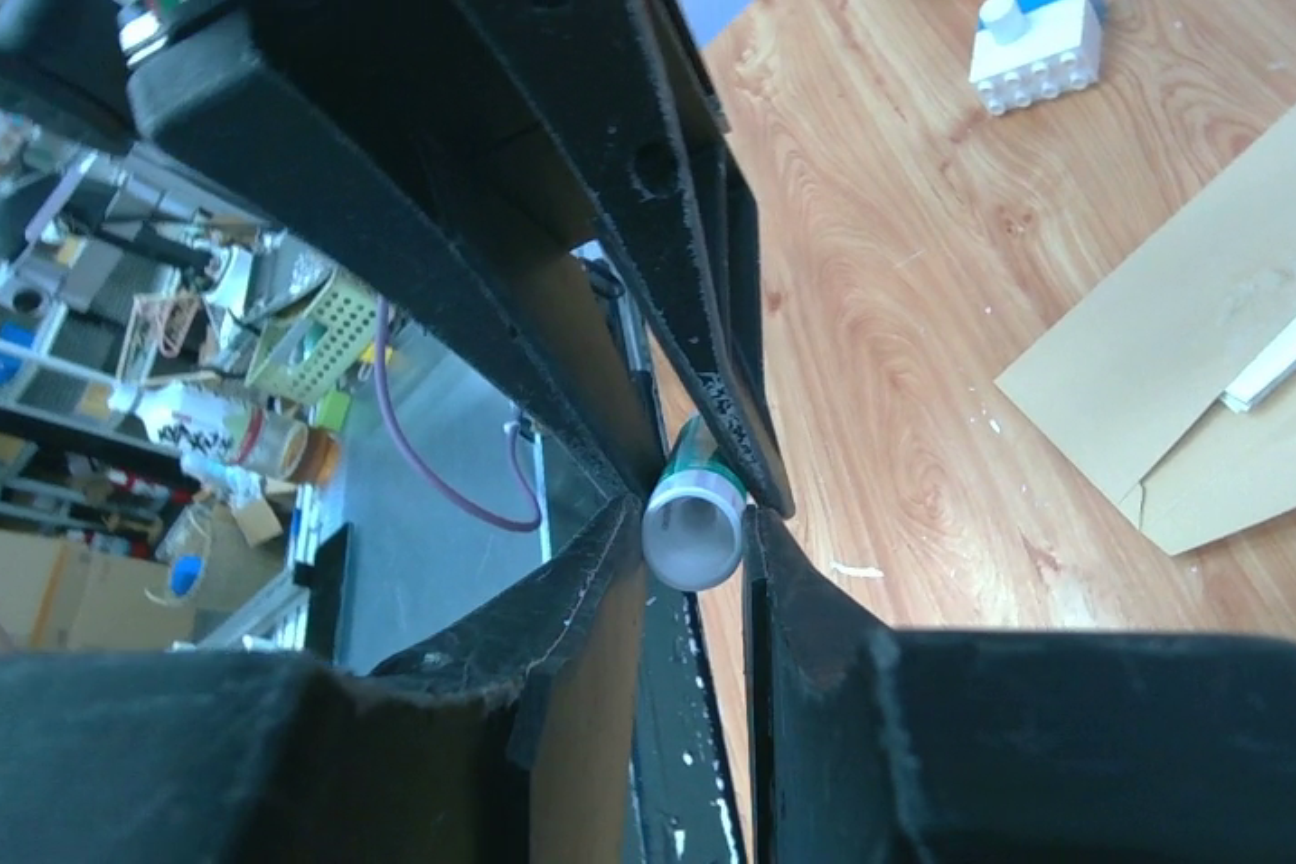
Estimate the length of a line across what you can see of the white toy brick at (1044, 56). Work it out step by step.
Physical size: about 7.0 cm
Opposite edges: (973, 56), (1099, 56)
Size in the image = 1099 - 973 = 126 px
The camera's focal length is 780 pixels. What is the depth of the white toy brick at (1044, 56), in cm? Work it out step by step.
Distance from the camera = focal length * physical size / size in the image = 780 * 7.0 / 126 = 43.3 cm
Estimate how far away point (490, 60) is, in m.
0.121
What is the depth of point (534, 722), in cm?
6.8
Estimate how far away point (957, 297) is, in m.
0.448
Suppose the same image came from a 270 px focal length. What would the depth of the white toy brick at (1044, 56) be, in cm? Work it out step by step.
Distance from the camera = focal length * physical size / size in the image = 270 * 7.0 / 126 = 15.0 cm
